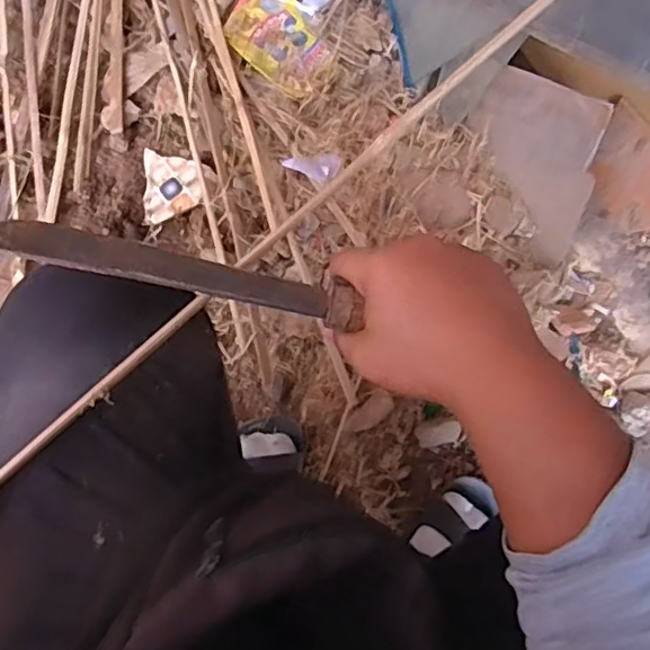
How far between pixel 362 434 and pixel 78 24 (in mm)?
731

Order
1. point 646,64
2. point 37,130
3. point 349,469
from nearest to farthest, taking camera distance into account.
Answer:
point 646,64 < point 349,469 < point 37,130

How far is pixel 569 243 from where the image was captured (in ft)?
2.701

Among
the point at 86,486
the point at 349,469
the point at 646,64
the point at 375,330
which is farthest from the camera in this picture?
the point at 349,469

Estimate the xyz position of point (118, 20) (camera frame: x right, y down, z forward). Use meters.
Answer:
(-0.306, -0.451, 0.938)

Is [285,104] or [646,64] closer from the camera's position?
[646,64]

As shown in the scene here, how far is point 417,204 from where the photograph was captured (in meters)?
0.875

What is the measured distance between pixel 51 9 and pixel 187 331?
2.497ft

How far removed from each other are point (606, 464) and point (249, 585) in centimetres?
16.7

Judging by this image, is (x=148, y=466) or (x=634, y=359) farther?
(x=634, y=359)

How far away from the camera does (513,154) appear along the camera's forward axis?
86.1 centimetres

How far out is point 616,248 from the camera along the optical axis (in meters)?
0.847

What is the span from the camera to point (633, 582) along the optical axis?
0.281m

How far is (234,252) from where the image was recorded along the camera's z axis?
0.828 meters

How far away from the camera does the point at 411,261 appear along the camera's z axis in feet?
1.195

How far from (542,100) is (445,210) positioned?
0.572ft

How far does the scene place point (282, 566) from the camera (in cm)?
29.3

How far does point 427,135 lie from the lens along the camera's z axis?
884 millimetres

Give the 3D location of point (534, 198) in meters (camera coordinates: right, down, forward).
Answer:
(0.267, -0.163, 0.853)

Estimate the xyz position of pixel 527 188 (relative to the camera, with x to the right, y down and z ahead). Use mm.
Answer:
(261, -177, 858)

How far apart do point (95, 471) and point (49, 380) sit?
6.8 cm

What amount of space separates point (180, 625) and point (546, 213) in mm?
718

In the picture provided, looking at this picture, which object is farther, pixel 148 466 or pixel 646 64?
pixel 646 64
